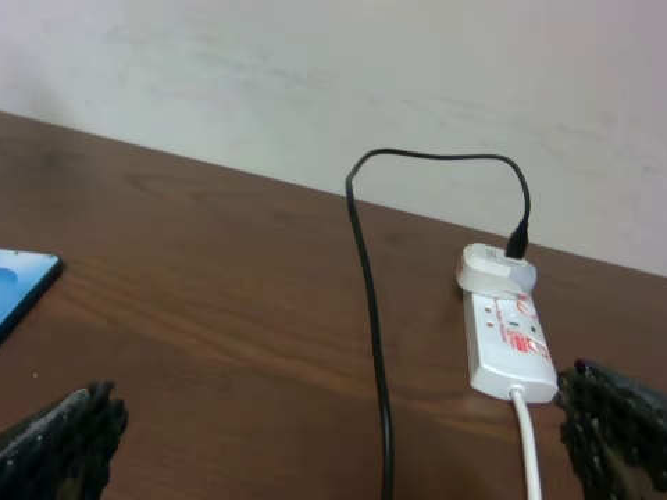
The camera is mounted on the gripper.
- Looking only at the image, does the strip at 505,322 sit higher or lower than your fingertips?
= higher
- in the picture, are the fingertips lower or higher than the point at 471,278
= lower
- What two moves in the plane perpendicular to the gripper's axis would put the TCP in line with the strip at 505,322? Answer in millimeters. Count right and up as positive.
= (+155, -151)
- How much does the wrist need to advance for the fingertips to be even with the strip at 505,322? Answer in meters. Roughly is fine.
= 0.26
